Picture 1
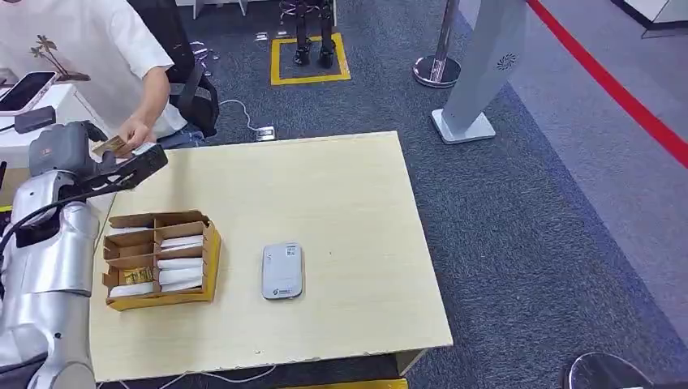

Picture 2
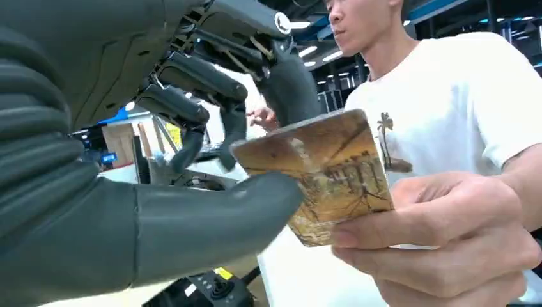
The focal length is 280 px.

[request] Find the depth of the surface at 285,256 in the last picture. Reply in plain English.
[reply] I'd say 30.1cm.
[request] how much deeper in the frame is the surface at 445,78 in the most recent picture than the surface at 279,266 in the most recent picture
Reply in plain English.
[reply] Close to 19.3cm.
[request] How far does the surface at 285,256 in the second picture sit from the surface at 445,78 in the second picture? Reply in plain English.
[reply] I'd say 42.4cm.
